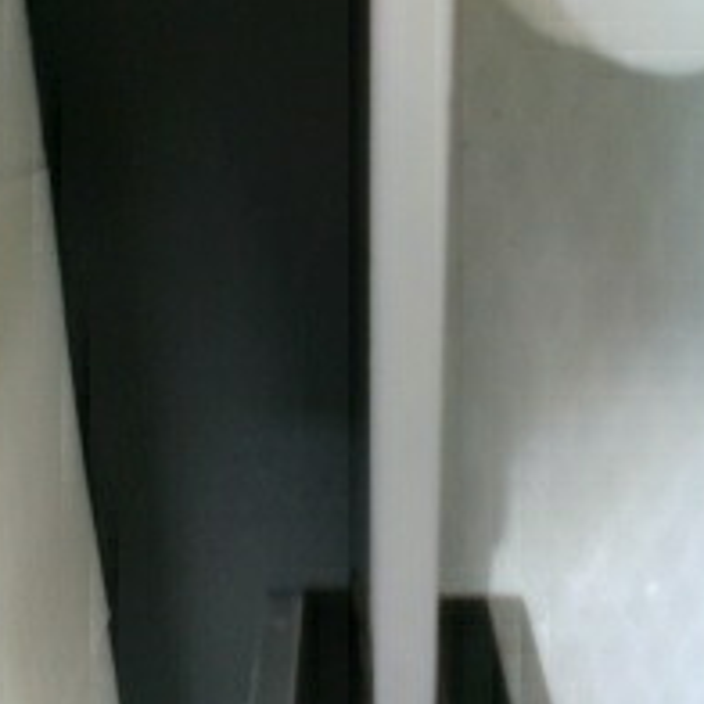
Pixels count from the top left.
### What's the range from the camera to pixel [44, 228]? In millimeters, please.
102

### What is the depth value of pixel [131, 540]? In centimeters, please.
11.6

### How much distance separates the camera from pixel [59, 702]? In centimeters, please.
10.2

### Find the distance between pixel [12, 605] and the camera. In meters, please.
0.091

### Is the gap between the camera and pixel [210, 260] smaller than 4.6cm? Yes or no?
no

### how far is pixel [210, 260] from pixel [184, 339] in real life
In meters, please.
0.010

